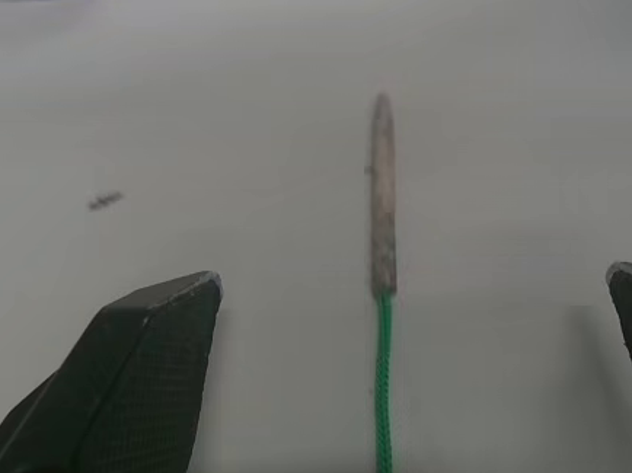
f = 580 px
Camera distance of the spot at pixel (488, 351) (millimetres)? 104mm
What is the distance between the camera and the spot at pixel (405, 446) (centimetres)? 9.7cm
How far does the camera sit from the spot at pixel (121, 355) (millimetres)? 68mm
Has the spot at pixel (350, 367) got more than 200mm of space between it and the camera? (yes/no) No
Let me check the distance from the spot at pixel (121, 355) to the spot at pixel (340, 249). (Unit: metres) 0.059m
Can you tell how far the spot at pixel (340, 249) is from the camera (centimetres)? 11.9cm
